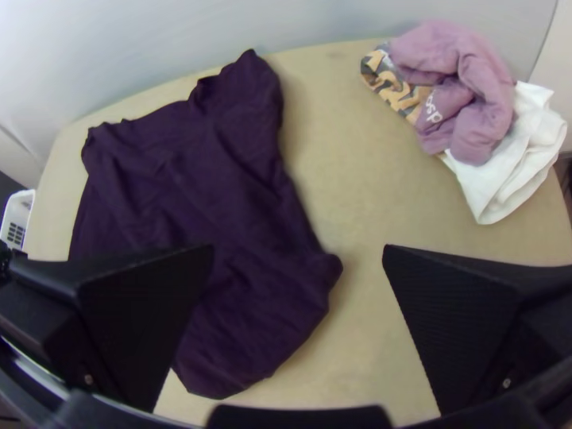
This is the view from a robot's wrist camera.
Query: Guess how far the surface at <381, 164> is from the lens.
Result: The camera is 326 mm from the surface at <381, 164>.
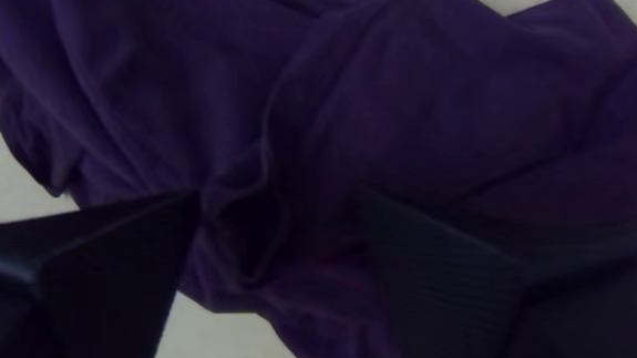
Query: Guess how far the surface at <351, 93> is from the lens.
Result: The camera is 124 mm from the surface at <351, 93>.
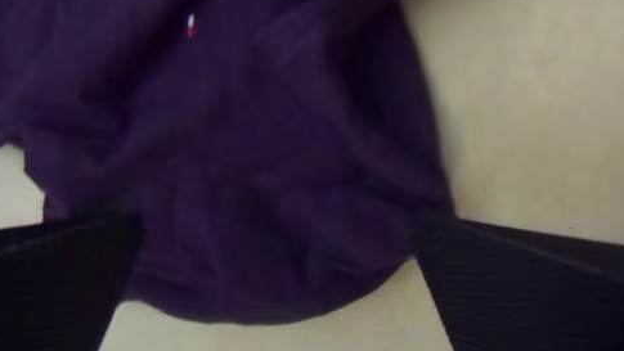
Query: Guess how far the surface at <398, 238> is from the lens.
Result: The camera is 191 mm from the surface at <398, 238>.
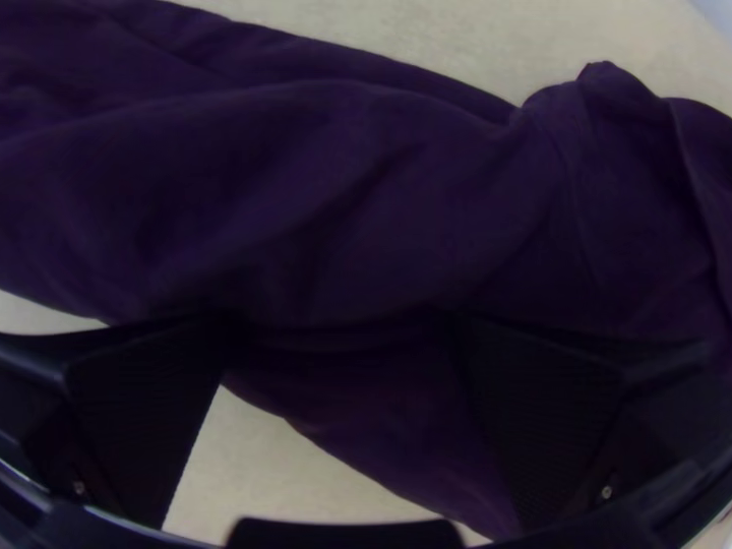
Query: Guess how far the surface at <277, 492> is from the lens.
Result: The camera is 128 mm from the surface at <277, 492>.
